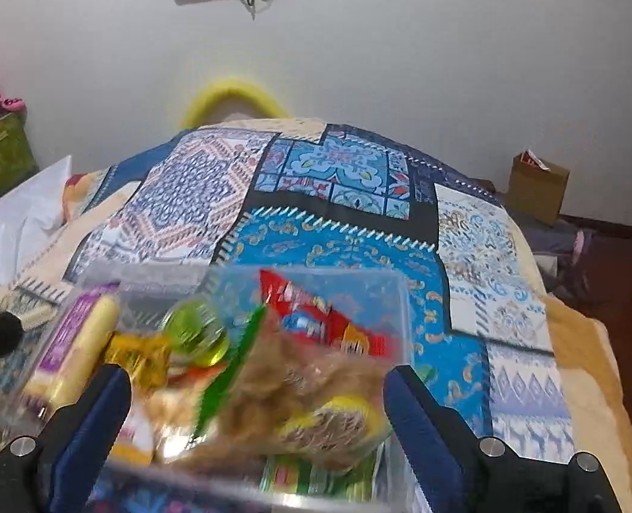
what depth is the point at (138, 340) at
about 20.6cm
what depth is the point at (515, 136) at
about 122.1cm
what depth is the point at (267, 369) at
about 14.7cm
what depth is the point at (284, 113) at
about 123.4cm
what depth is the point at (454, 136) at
about 125.5cm
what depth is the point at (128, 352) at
about 20.3cm
